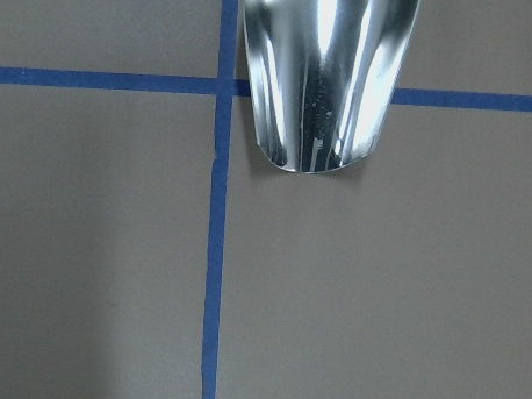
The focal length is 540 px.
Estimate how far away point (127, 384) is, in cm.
34.0
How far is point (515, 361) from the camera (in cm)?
34.4
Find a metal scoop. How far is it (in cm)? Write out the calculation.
Pixel: (328, 34)
Opposite edges: (250, 73), (397, 73)
Size in pixels = 397 - 250 = 147 px
Real size ~ 8.4 cm
Distance = focal length * real size / size in pixels = 540 * 8.4 / 147 = 30.9 cm
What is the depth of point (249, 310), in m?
0.338
